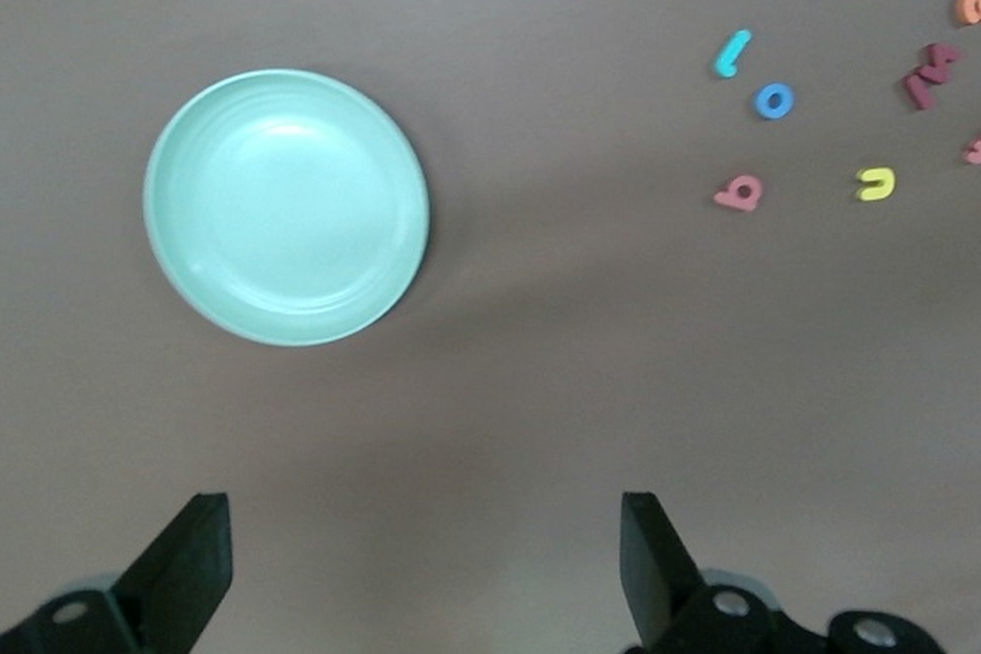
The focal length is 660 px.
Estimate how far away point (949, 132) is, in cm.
48.8
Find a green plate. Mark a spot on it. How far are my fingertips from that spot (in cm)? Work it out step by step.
Where the fingertips would meet: pixel (427, 506), depth ≈ 16.4 cm
Green plate: pixel (287, 205), depth ≈ 48.7 cm
Forward = object depth - fingertip depth = 48.7 - 16.4 = 32.3 cm
Right of the fingertips ≈ -12.4 cm
Down from the fingertips ≈ -10.0 cm
Total distance = √(forward² + right² + down²) = √(32.3² + (-12.4)² + (-10.0)²) = 36.0 cm
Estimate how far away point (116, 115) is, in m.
0.472
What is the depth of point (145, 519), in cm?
55.7
